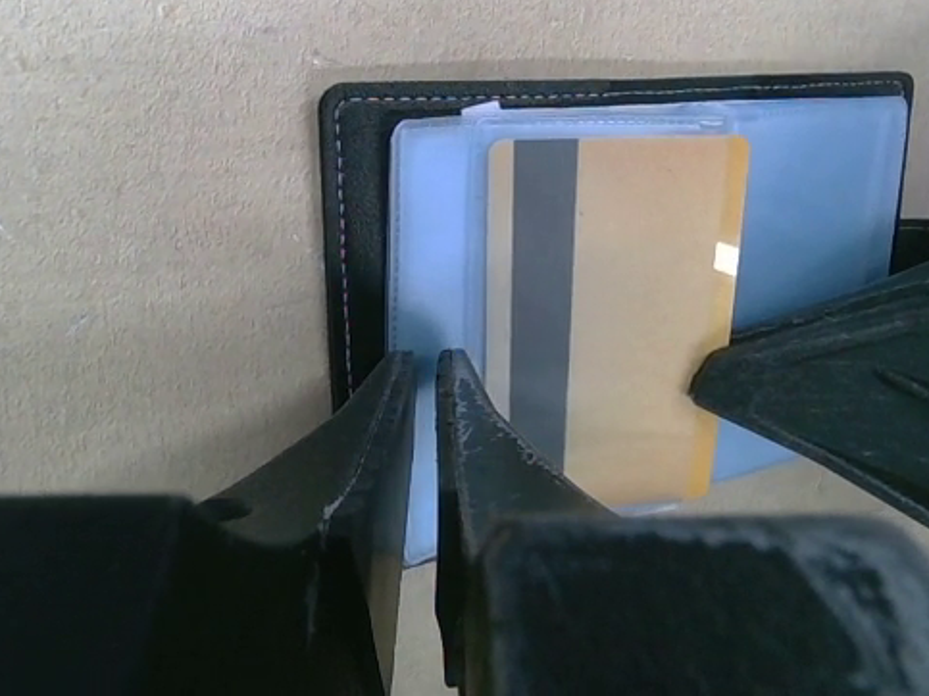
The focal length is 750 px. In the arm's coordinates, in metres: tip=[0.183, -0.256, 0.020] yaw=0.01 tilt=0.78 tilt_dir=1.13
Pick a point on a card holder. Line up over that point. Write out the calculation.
Card holder: pixel (347, 235)
Going straight down, the gripper lands at: (408, 354)
Offset right in the picture ~ -0.014 m
Offset up in the picture ~ 0.027 m
Picture right, in the arm's axes = (cos(yaw), sin(yaw)) = (cos(0.01), sin(0.01)) = (1.000, 0.010)
Picture up, in the arm's axes = (-sin(yaw), cos(yaw)) = (-0.010, 1.000)
Move = offset right * picture right + offset up * picture up = -0.014 * (1.000, 0.010) + 0.027 * (-0.010, 1.000) = (-0.014, 0.027) m
Goal = tip + move = (0.183, -0.256) + (-0.014, 0.027) = (0.169, -0.229) m
Distance to move = sqrt((-0.014)**2 + 0.027**2) = 0.030 m
Lined up to begin with (within 0.02 m)? 0.030 >= 0.02, so no
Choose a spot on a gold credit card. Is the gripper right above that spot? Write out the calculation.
Gold credit card: pixel (639, 329)
Going straight down, the gripper lands at: (408, 354)
Offset right in the picture ~ 0.049 m
Offset up in the picture ~ 0.004 m
Picture right, in the arm's axes = (cos(yaw), sin(yaw)) = (cos(0.01), sin(0.01)) = (1.000, 0.010)
Picture up, in the arm's axes = (-sin(yaw), cos(yaw)) = (-0.010, 1.000)
Move = offset right * picture right + offset up * picture up = 0.049 * (1.000, 0.010) + 0.004 * (-0.010, 1.000) = (0.049, 0.004) m
Goal = tip + move = (0.183, -0.256) + (0.049, 0.004) = (0.232, -0.252) m
Distance to move = sqrt(0.049**2 + 0.004**2) = 0.049 m
Lined up (within 0.02 m)? 0.049 >= 0.02, so no
